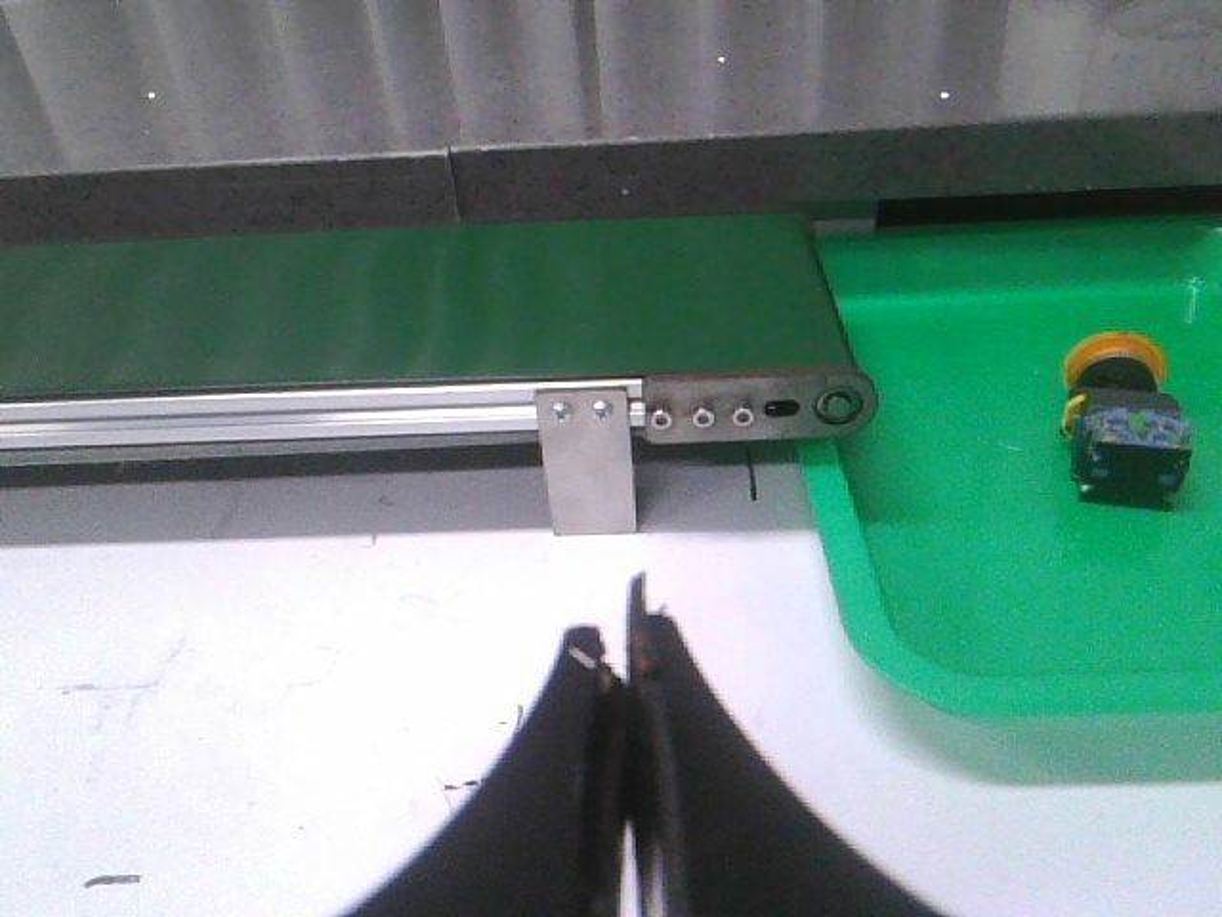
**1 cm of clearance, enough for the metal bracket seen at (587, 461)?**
no

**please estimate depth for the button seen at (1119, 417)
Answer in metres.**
Depth: 0.363 m.

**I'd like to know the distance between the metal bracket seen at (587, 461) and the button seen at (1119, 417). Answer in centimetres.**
It comes to 20.5 cm.

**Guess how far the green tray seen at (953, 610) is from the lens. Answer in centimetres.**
32.5 cm, roughly.

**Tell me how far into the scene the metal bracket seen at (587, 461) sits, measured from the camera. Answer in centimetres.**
Approximately 35.1 cm.

